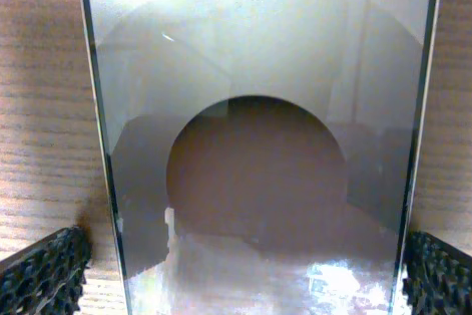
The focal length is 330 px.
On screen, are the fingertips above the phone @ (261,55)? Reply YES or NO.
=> NO
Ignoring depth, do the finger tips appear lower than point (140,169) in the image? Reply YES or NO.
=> YES
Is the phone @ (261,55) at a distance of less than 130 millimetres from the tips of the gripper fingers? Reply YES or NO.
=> YES
